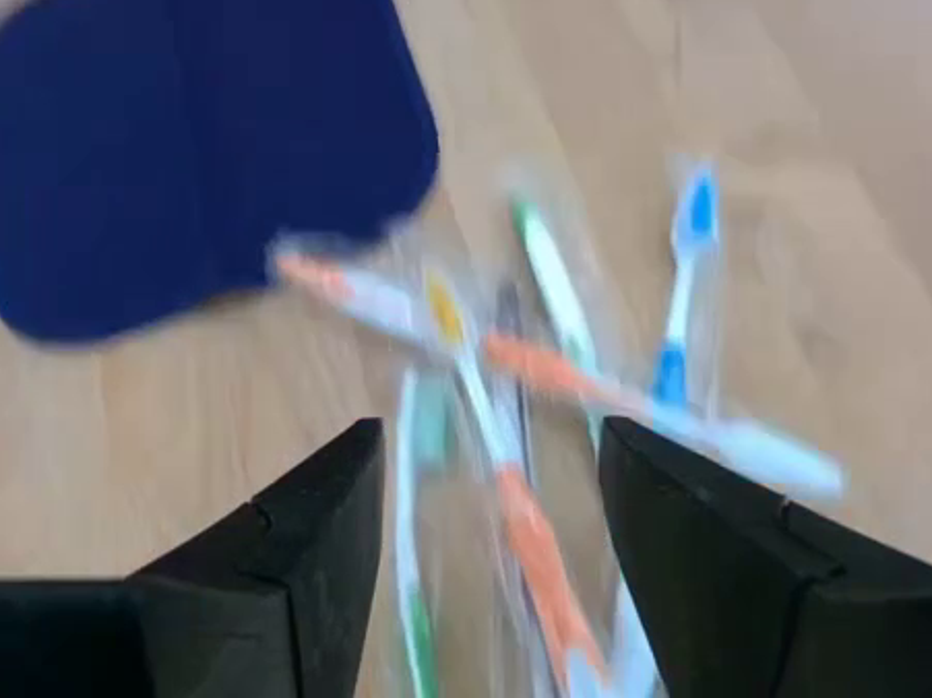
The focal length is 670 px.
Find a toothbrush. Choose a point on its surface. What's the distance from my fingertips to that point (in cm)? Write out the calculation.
Where the fingertips would meet: at (489, 443), depth: about 10.9 cm
Toothbrush: at (763, 453), depth: about 20.4 cm
Forward = object depth - fingertip depth = 20.4 - 10.9 = 9.5 cm
Right of the fingertips: about 9.4 cm
Down from the fingertips: about 1.9 cm
Distance = sqrt(forward^2 + right^2 + down^2) = sqrt(9.5^2 + 9.4^2 + 1.9^2) = 13.5 cm
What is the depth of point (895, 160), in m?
0.235
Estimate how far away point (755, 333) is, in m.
0.219
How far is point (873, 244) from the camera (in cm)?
22.5
